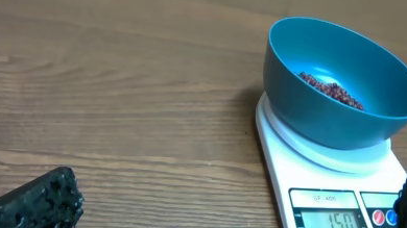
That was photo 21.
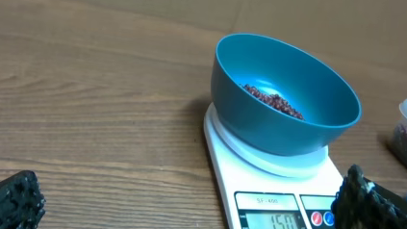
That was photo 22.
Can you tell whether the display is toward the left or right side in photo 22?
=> Right
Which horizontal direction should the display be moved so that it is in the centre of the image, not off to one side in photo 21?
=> Left
